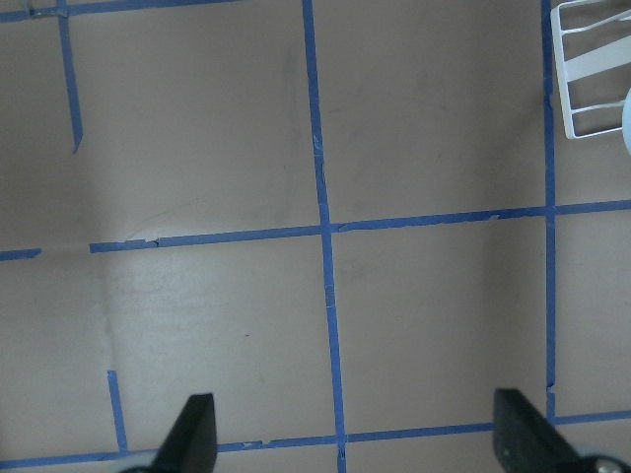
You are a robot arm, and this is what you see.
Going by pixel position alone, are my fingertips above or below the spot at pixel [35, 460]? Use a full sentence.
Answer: The fingertips appear above the spot at pixel [35, 460] in the picture.
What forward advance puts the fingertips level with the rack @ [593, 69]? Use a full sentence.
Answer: Ignoring sideways offset, the rack @ [593, 69] is ahead of the fingertips along the gripper's axis by 26.4 centimeters.
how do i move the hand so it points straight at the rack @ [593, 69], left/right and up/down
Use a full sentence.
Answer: The horizontal and vertical correction to target the rack @ [593, 69] is 23.5 centimeters right and 18.5 centimeters up.
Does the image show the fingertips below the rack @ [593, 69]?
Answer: Yes.
